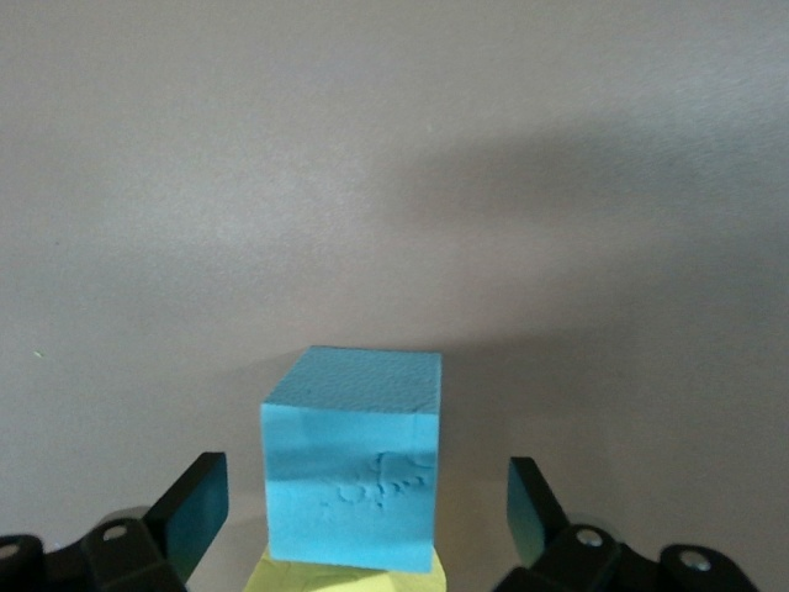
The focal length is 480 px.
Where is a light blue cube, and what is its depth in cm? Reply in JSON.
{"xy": [354, 474], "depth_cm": 16.1}
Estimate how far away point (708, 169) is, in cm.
18.3
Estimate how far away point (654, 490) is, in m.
0.213
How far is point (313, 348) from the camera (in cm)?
21.5
